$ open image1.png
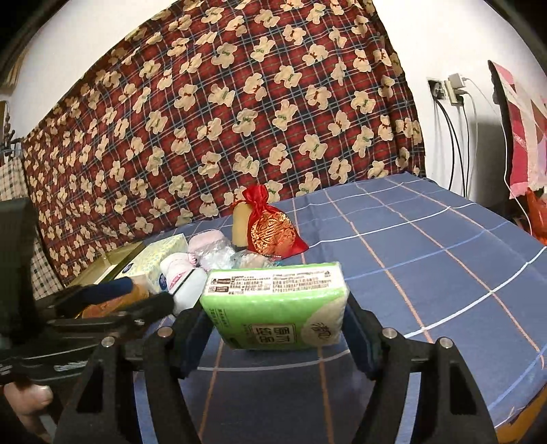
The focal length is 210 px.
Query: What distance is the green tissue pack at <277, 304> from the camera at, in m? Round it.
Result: 0.09
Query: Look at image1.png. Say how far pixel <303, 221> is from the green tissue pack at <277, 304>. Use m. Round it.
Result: 0.32
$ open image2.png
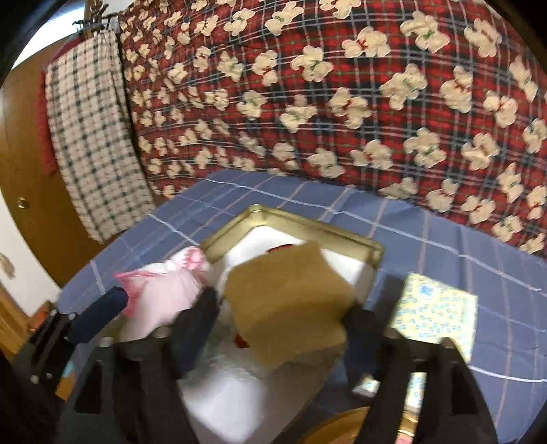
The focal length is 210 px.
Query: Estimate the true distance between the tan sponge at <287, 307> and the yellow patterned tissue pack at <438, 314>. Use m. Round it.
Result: 0.15
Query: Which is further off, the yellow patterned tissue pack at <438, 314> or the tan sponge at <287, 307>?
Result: yellow patterned tissue pack
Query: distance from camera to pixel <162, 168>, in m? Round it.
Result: 0.74
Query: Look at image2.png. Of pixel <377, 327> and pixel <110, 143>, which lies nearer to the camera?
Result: pixel <377, 327>
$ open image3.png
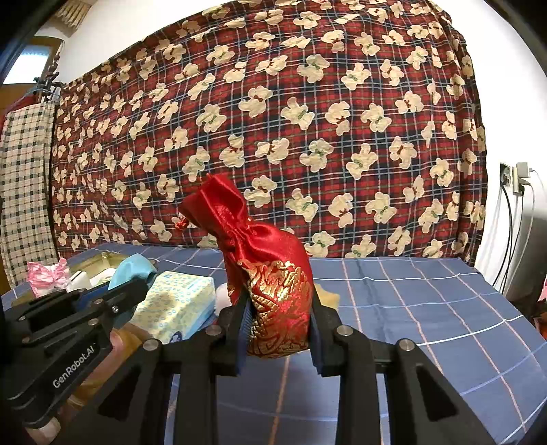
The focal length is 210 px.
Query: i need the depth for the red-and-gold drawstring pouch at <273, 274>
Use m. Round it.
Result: 0.09
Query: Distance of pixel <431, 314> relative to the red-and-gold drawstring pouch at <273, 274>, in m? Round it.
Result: 0.30
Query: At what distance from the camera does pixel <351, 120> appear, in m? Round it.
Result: 0.39
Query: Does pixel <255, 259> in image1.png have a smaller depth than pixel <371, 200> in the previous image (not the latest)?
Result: yes
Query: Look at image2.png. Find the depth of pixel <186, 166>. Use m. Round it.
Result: 0.69
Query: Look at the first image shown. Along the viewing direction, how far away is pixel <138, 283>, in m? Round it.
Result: 0.25
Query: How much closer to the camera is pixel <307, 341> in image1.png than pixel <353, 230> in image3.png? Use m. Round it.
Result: 0.37
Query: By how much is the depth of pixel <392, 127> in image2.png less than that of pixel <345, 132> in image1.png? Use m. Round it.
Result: 0.22
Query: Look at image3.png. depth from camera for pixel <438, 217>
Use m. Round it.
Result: 0.41
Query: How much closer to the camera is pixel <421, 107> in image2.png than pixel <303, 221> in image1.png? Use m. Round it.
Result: 0.17
